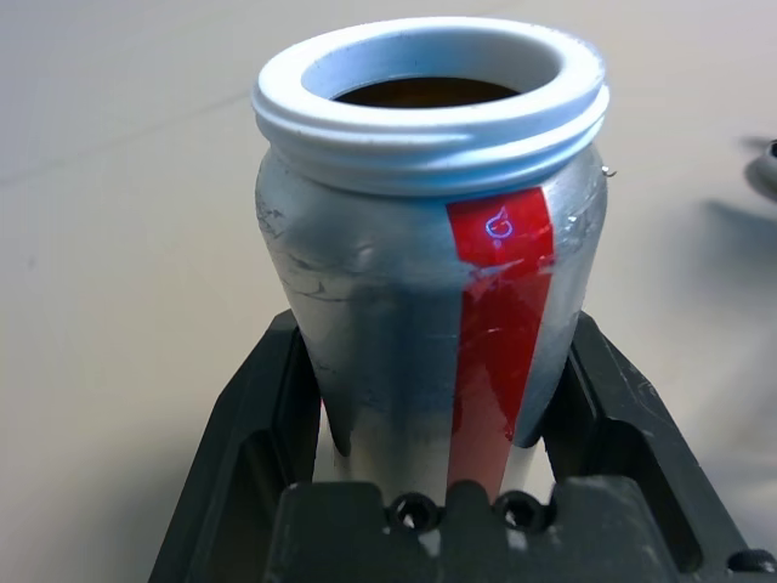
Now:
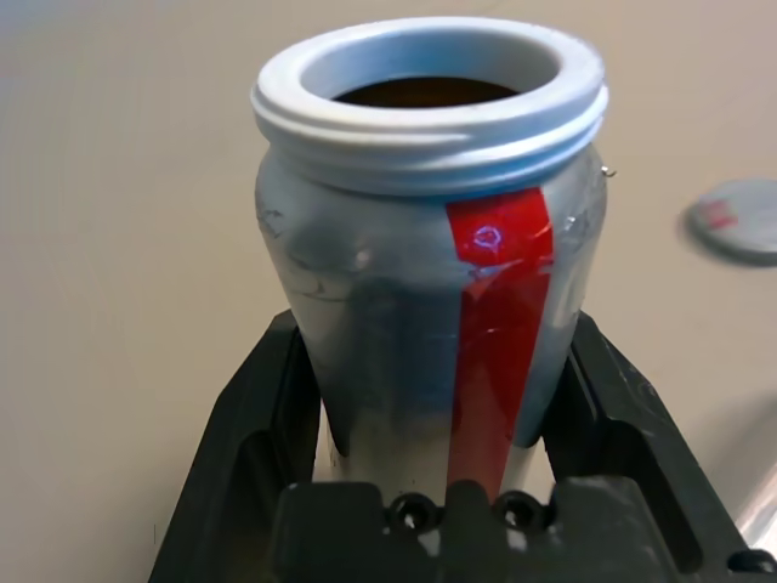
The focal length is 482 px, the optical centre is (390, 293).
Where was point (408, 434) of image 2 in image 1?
on the gripper
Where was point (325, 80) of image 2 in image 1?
moved
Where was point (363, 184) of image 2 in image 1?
on the gripper
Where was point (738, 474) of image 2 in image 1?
out of view
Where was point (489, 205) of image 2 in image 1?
on the gripper
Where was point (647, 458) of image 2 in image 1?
on the gripper
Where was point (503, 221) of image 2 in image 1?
moved
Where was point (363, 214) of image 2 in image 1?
moved
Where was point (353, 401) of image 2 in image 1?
on the gripper
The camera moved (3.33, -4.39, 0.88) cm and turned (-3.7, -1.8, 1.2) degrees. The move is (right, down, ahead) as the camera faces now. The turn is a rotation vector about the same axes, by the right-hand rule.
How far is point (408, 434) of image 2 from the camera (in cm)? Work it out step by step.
In image 1: it moves with the camera, so can't triangulate
Estimated depth ~ 8.3 cm
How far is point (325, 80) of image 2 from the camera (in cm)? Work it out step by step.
In image 1: it moved, so can't triangulate
Estimated depth ~ 8.0 cm
